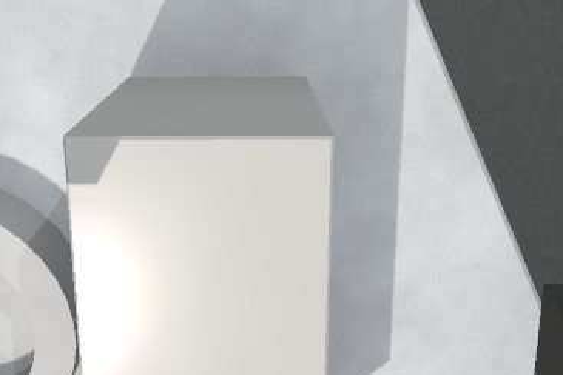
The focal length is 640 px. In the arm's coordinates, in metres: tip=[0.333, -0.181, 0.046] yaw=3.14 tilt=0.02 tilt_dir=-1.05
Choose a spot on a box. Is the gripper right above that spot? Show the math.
Box: at (202, 238)
Spot straight below the gripper: (253, 243)
Error right in the picture ≈ -0.013 m
Error up in the picture ≈ 0.001 m
Picture right, in the arm's axes = (cos(yaw), sin(yaw)) = (cos(3.14), sin(3.14)) = (-1.000, 0.002)
Picture up, in the arm's axes = (-sin(yaw), cos(yaw)) = (-0.002, -1.000)
Move = error right · picture right + error up · picture up = -0.013 · (-1.000, 0.002) + 0.001 · (-0.002, -1.000) = (0.013, -0.001) m
Goal = tip + move = (0.333, -0.181) + (0.013, -0.001) = (0.346, -0.182) m
Distance to move = √(0.013² + (-0.001)²) = 0.013 m
Lined up (within 0.02 m)? 0.013 < 0.02, so yes
